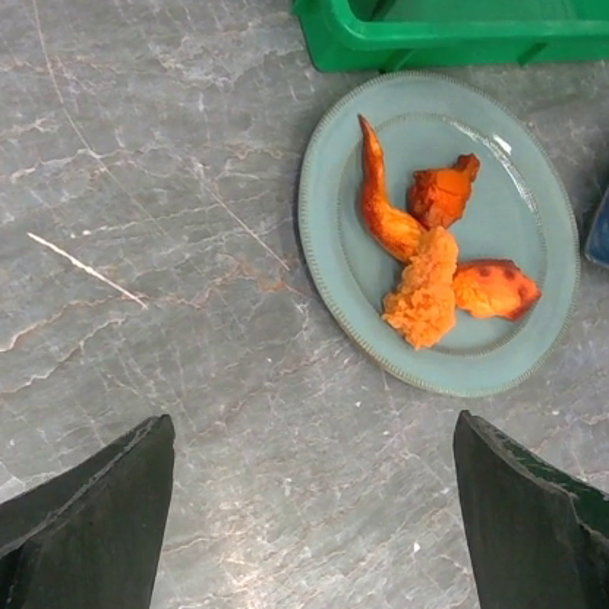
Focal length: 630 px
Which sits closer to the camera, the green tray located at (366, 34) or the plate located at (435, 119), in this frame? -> The green tray
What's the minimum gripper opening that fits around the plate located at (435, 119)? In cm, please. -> 21.8 cm
